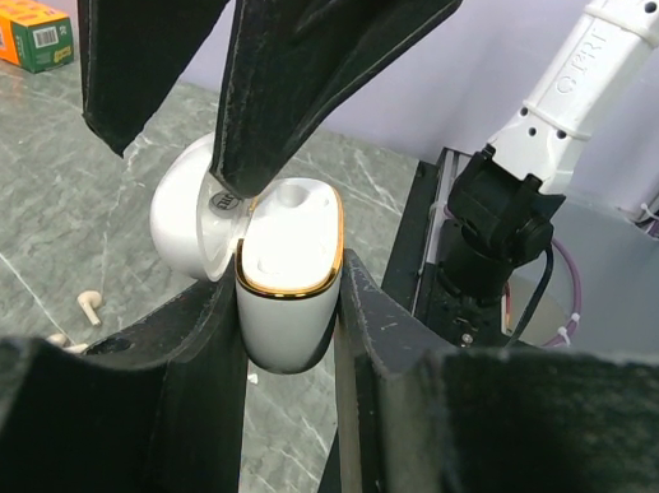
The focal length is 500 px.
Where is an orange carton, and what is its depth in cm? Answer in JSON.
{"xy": [26, 32], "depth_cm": 65.2}
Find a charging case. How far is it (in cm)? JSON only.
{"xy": [283, 238], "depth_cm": 11.0}
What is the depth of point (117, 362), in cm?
6.6
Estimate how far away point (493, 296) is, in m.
0.48
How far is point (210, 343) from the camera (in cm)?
8.1
